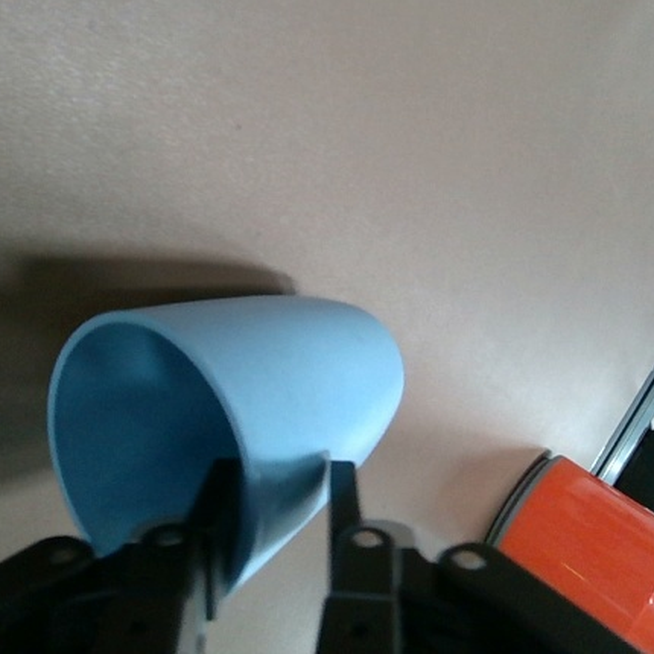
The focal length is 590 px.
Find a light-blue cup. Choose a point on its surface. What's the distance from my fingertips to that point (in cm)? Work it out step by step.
Where the fingertips would meet: pixel (284, 518), depth ≈ 16.4 cm
Light-blue cup: pixel (277, 384), depth ≈ 14.7 cm
Forward = object depth - fingertip depth = 14.7 - 16.4 = -1.7 cm
Right of the fingertips ≈ 0.0 cm
Down from the fingertips ≈ -4.0 cm
Straight-line distance = sqrt(forward^2 + right^2 + down^2) = sqrt((-1.7)^2 + 0.0^2 + (-4.0)^2) = 4.3 cm
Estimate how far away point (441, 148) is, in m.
0.258
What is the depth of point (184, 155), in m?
0.163
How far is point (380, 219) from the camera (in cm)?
24.8
